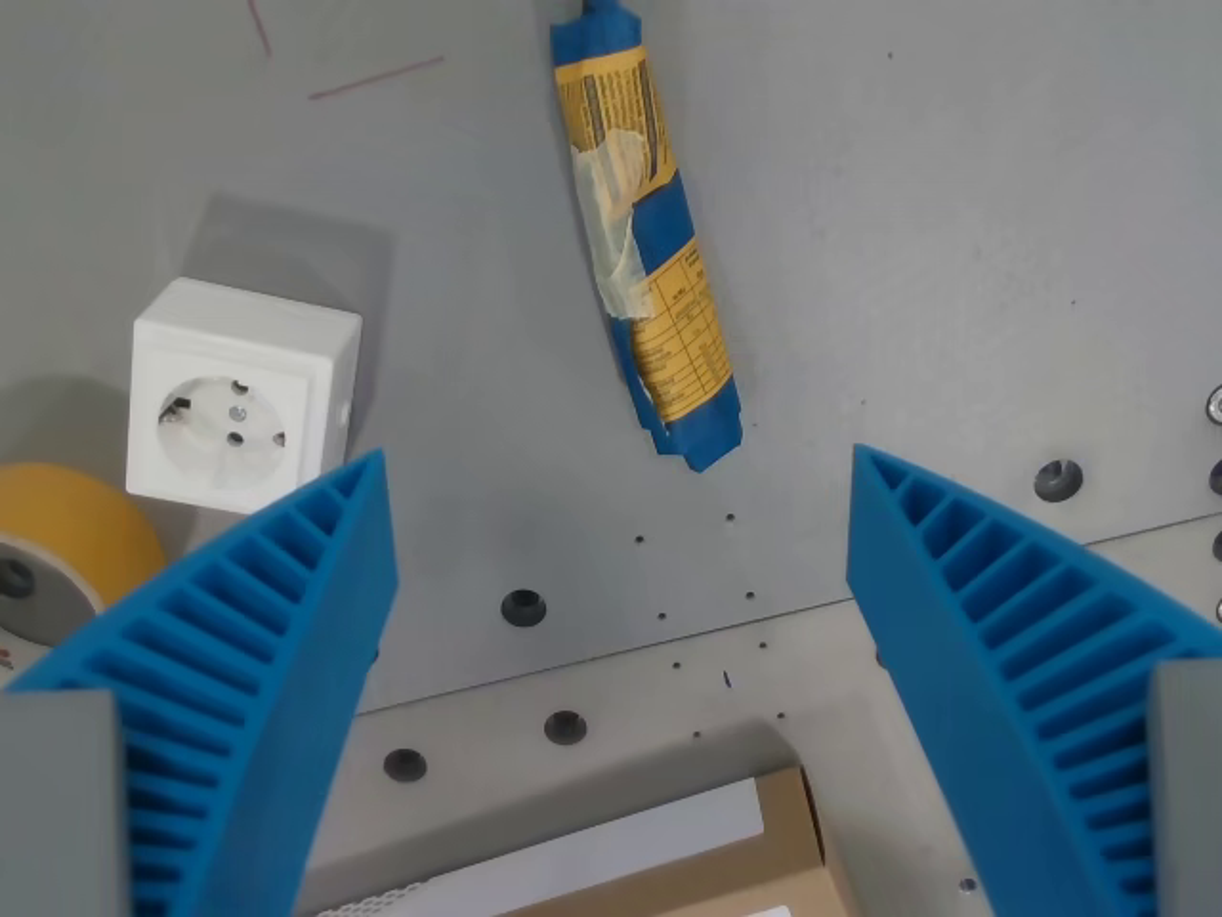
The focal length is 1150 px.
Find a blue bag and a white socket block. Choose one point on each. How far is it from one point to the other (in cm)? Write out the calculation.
Blue bag: at (650, 249), depth ≈ 37.0 cm
White socket block: at (239, 392), depth ≈ 38.2 cm
Difference in the image plane ≈ 14.2 cm
Depth difference = 38.2 - 37.0 = 1.2 cm
Total distance = √(difference in the image plane² + depth difference²) = √(14.2² + 1.2²) = 14.3 cm
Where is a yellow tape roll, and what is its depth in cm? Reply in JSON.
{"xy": [58, 554], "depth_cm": 39.2}
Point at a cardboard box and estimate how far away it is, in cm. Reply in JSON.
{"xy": [650, 860], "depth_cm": 47.4}
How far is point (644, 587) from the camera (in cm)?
45.7
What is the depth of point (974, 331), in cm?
41.4
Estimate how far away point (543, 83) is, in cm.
37.5
